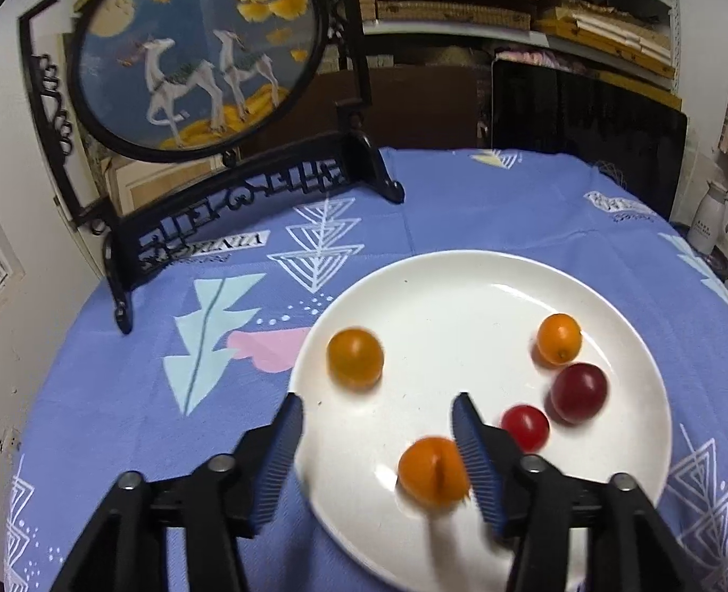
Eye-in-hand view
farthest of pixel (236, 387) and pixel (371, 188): pixel (371, 188)
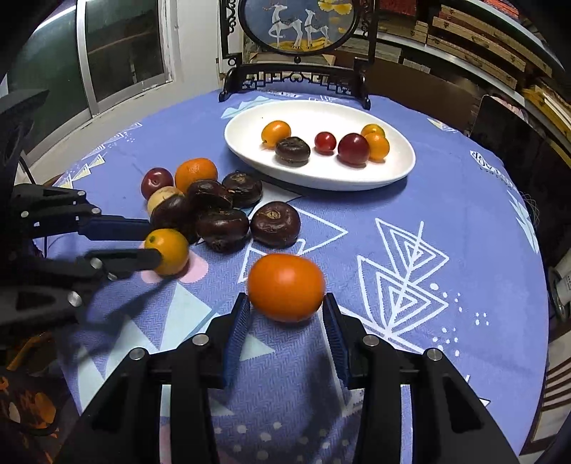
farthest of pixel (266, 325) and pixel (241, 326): pixel (266, 325)
